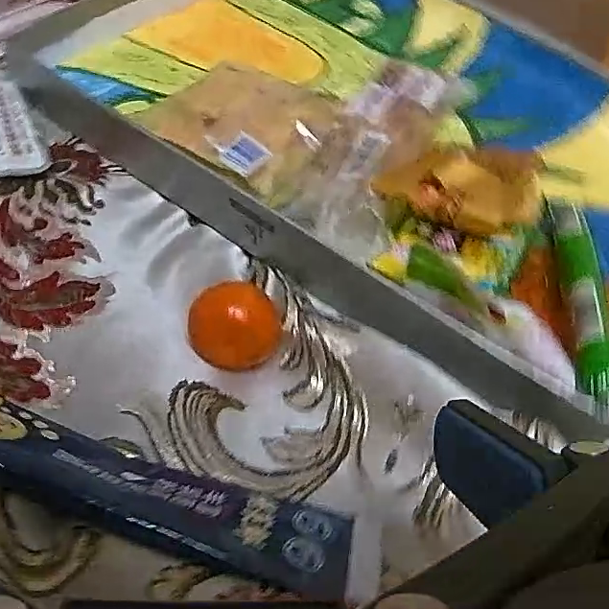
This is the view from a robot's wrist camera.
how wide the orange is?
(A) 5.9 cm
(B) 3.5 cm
B
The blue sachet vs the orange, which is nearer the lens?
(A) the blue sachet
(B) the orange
A
